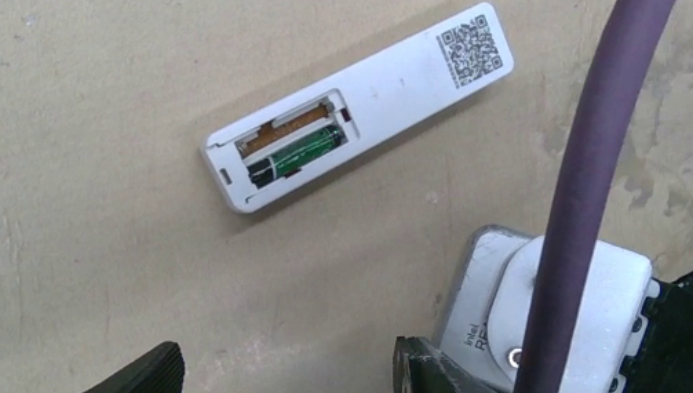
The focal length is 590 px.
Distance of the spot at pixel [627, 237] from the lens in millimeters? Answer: 344 millimetres
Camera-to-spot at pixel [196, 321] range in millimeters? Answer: 251 millimetres
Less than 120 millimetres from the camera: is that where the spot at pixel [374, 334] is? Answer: no
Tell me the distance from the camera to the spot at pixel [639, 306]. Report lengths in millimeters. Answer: 185 millimetres
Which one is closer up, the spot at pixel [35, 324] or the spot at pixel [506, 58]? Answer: the spot at pixel [35, 324]
